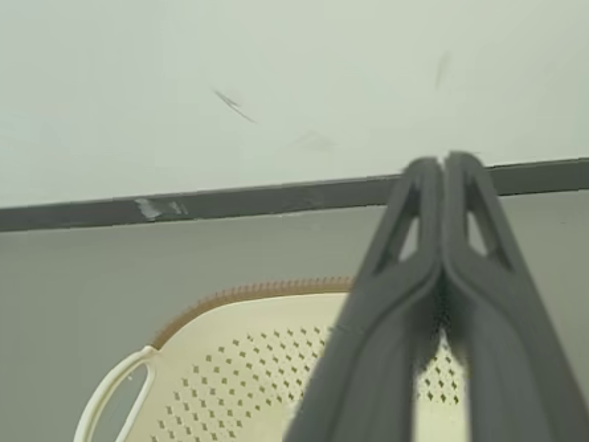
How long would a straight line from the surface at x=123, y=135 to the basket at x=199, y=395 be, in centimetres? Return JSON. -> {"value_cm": 39.2}
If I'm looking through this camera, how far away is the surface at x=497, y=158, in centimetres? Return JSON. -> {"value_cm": 71.8}
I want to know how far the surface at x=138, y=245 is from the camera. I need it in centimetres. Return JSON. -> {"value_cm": 94.7}
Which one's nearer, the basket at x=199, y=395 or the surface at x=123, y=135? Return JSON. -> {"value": "basket at x=199, y=395"}
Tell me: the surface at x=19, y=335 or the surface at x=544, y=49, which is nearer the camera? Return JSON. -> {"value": "surface at x=544, y=49"}
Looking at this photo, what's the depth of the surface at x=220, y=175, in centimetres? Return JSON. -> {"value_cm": 87.3}
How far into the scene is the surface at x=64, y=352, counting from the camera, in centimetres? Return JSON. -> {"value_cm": 84.0}
